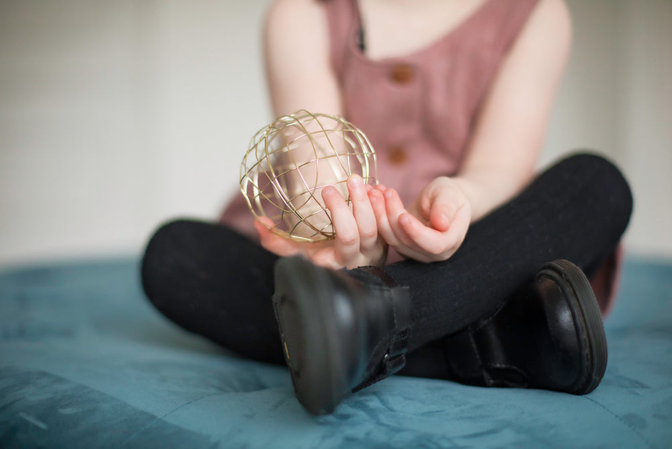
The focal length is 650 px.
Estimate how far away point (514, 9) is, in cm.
65.3
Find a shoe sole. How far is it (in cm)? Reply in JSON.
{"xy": [309, 334], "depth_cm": 35.7}
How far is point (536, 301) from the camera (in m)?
0.443
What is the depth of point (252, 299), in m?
0.551
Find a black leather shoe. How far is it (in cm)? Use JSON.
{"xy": [536, 338], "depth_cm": 44.3}
